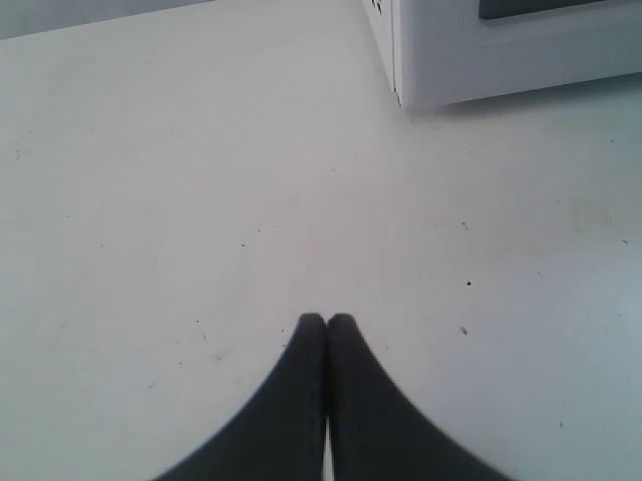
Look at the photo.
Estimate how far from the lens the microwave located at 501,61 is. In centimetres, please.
40.1
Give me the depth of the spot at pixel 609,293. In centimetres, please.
28.5
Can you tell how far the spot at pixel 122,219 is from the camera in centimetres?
39.0
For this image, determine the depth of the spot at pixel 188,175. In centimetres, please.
42.0
